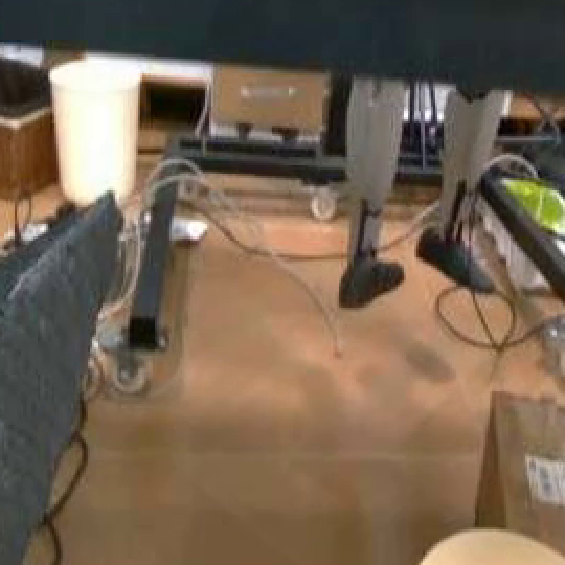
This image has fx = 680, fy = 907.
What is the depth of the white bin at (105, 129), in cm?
178.2
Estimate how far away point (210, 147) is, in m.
2.042
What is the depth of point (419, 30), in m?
0.224
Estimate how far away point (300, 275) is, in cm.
173.6
